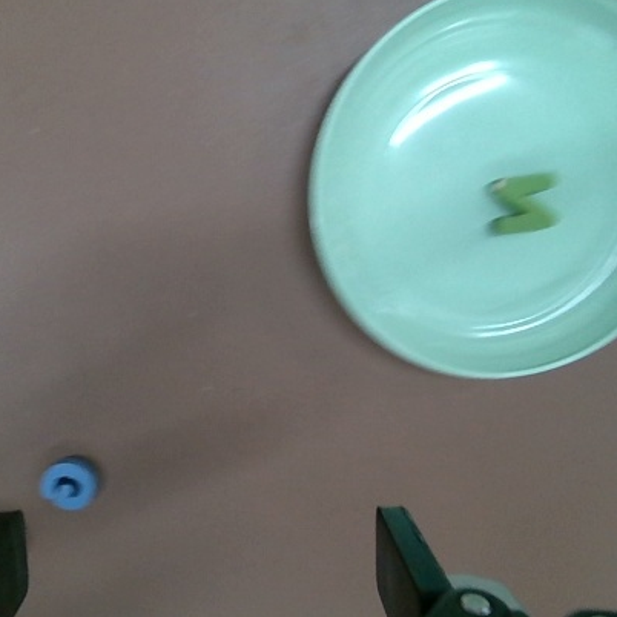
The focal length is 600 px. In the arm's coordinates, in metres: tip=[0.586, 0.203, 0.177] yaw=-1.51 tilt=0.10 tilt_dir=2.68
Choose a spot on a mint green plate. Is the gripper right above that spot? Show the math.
Mint green plate: at (521, 74)
Going straight down, the gripper lands at: (233, 342)
Gap right in the picture: about 0.150 m
Gap up in the picture: about 0.145 m
Picture right, in the arm's axes = (cos(yaw), sin(yaw)) = (cos(-1.51), sin(-1.51)) = (0.061, -0.998)
Picture up, in the arm's axes = (-sin(yaw), cos(yaw)) = (0.998, 0.061)
Move = gap right * picture right + gap up * picture up = 0.150 * (0.061, -0.998) + 0.145 * (0.998, 0.061) = (0.154, -0.141) m
Goal = tip + move = (0.586, 0.203) + (0.154, -0.141) = (0.740, 0.062) m
Distance to move = sqrt(0.154^2 + (-0.141)^2) = 0.209 m
Lined up (within 0.02 m)? 0.209 >= 0.02, so no
